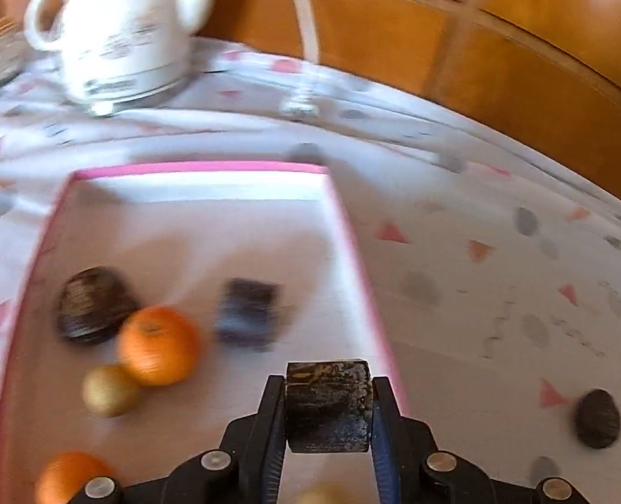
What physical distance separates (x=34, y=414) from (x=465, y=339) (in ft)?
0.860

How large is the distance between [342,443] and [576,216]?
371mm

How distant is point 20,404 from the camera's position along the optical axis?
5.46 inches

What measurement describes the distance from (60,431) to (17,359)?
0.042 metres

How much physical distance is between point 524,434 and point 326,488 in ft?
0.460

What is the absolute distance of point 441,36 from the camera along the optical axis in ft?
1.235

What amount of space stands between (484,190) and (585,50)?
9.41 inches

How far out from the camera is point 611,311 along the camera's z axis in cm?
29.4

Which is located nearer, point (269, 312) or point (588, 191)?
point (269, 312)

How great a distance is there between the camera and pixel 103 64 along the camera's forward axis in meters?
0.307

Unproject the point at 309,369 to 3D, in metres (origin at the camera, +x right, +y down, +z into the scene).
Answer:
(0.000, 0.034, 0.110)

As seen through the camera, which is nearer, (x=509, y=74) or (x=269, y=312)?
(x=269, y=312)

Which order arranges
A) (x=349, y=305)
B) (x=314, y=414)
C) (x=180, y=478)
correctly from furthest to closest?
(x=349, y=305), (x=314, y=414), (x=180, y=478)

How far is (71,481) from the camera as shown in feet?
0.342

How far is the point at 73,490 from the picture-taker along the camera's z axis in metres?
0.102

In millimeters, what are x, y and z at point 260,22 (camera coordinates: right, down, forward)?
(-63, -284, 411)

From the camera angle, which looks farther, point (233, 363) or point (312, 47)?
point (312, 47)

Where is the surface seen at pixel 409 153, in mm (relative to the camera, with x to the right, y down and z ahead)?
(88, -90, 332)

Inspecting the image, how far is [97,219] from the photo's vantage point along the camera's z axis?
23.9cm

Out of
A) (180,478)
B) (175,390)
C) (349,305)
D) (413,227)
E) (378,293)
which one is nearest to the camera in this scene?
(180,478)

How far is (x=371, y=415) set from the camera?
103 mm

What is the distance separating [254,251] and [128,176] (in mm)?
106

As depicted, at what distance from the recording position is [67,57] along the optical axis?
0.305m
